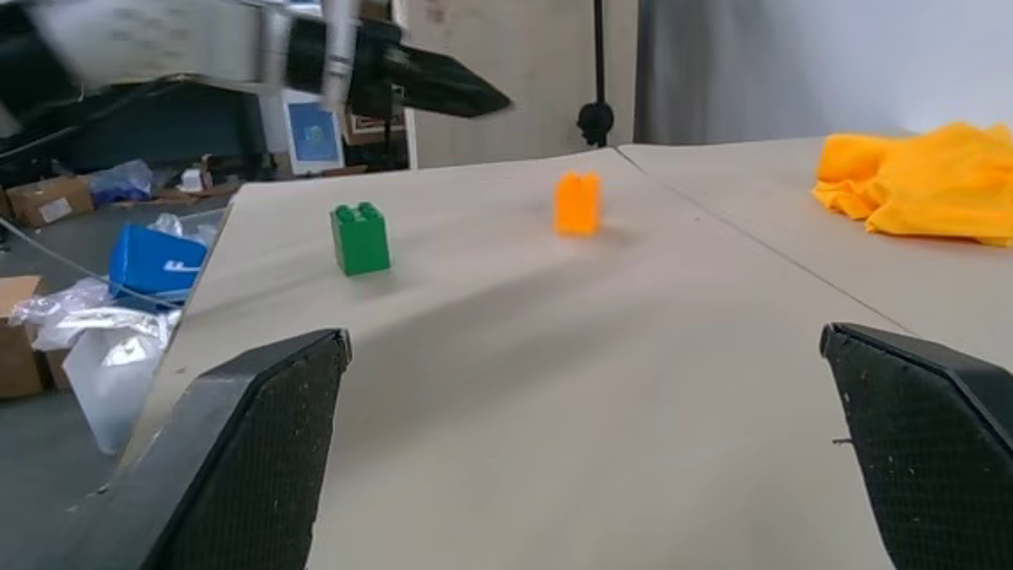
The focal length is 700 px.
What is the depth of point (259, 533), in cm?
7.2
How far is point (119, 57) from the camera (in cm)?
37.5
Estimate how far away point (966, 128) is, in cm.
59.5
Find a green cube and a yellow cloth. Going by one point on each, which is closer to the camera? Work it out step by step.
Green cube: pixel (360, 225), depth ≈ 47.9 cm
Yellow cloth: pixel (950, 181), depth ≈ 56.5 cm
Comparison: 47.9 < 56.5
Closer to the camera: green cube
